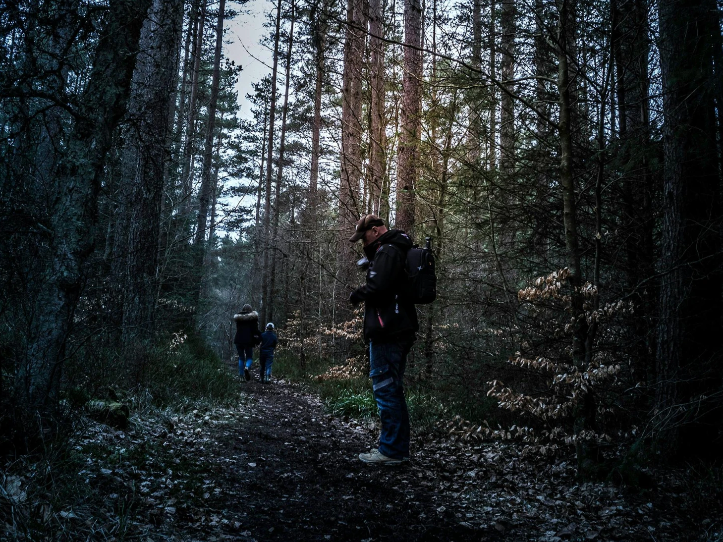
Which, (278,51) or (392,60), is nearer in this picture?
(392,60)

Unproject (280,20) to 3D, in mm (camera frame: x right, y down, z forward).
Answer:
(-1353, -4184, 8492)

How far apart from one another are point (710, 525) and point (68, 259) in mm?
4907

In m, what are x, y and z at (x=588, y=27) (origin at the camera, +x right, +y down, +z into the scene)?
(2.54, -2.71, 5.56)

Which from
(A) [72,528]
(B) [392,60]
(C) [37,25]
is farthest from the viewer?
(B) [392,60]

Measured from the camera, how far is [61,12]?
4.11m

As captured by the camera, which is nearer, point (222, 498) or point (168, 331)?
point (222, 498)

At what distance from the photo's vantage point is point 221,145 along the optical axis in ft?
102

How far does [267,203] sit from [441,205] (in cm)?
1580

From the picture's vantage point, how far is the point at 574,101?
5.30m

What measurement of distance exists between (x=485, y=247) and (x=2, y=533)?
716 cm

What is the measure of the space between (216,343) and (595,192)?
1290 inches

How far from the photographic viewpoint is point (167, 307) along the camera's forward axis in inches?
639

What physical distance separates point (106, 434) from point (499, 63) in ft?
22.0

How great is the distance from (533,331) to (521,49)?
13.6ft

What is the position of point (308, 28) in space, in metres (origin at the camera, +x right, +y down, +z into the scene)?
(-0.85, -3.88, 8.12)

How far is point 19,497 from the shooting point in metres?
2.97

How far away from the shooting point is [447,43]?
699cm

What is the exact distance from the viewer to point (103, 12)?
4046 millimetres

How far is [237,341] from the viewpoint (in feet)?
50.0

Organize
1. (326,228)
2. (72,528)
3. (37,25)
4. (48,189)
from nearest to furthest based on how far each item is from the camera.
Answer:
1. (72,528)
2. (37,25)
3. (48,189)
4. (326,228)

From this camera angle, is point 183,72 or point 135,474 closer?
point 135,474

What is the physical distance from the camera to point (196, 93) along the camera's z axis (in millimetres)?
20946
